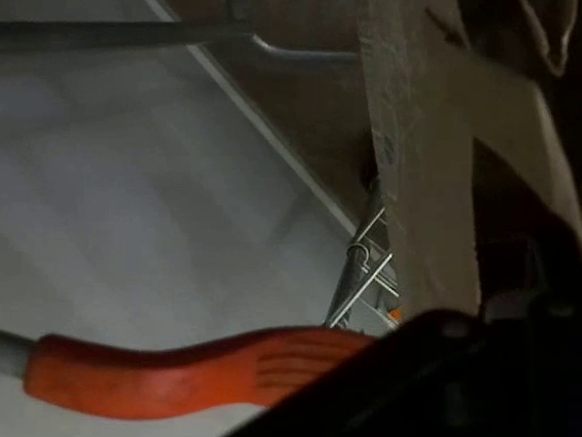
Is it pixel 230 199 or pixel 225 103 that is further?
pixel 225 103

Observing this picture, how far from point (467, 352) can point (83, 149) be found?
0.837 meters

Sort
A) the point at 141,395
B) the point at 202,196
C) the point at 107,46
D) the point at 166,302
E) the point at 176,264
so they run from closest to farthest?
1. the point at 141,395
2. the point at 107,46
3. the point at 166,302
4. the point at 176,264
5. the point at 202,196

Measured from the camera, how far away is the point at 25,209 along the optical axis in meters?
0.734

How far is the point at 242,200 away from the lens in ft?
4.003

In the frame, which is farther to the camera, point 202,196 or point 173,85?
point 173,85

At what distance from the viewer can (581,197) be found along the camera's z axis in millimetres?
135

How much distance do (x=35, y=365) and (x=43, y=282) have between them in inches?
20.58

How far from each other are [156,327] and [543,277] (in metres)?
0.660

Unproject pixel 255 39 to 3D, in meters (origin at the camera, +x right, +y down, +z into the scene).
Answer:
(-0.053, -0.291, 1.258)

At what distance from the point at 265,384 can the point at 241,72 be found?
1.467 m

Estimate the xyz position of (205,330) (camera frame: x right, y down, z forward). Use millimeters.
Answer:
(-87, 120, 837)

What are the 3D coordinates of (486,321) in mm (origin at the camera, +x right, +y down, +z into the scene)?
(35, 18, 130)

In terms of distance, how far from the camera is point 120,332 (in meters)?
0.717

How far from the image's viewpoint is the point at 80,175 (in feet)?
2.814

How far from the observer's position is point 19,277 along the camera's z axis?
0.662 m

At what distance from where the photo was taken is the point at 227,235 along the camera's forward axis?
3.501 feet

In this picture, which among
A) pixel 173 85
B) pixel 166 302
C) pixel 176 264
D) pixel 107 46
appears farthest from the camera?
pixel 173 85

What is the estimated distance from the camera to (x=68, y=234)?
0.761m

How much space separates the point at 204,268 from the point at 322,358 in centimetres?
74.5

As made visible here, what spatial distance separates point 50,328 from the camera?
64.6 cm
